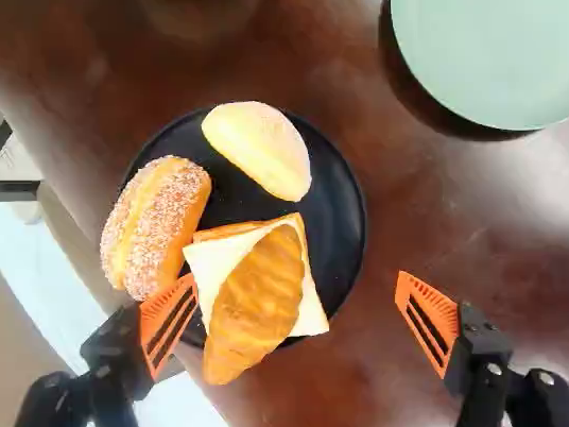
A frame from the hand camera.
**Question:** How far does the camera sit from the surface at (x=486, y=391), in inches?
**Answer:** 3.4 inches, roughly.

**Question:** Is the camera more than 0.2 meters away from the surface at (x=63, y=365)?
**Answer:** yes

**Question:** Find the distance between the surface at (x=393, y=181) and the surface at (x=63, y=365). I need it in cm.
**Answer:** Best guess: 61.5 centimeters.

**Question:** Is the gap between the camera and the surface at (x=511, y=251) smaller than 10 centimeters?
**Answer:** no

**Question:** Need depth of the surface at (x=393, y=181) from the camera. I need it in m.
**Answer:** Its depth is about 0.267 meters.

